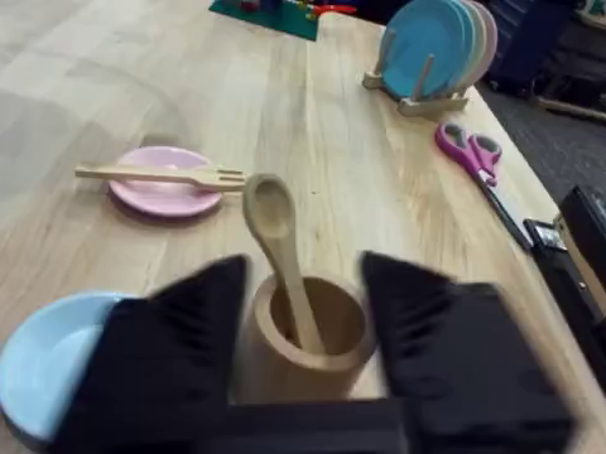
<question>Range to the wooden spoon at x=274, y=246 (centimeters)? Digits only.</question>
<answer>21.5</answer>
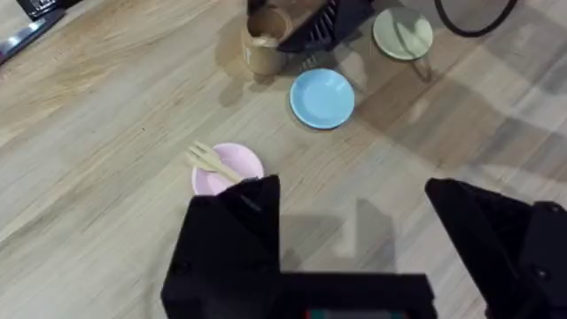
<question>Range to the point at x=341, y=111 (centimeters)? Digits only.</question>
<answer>39.4</answer>
